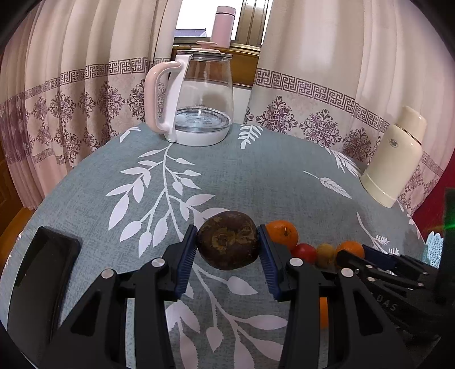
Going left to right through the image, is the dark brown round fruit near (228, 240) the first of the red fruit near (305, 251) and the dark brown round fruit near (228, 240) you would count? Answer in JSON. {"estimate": "yes"}
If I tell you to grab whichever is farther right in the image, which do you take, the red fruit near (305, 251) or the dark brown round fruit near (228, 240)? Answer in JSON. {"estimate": "the red fruit"}
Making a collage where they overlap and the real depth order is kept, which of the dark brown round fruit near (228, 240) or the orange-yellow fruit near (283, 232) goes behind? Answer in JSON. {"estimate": "the orange-yellow fruit"}
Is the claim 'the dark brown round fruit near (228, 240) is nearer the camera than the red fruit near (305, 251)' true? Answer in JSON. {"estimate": "yes"}
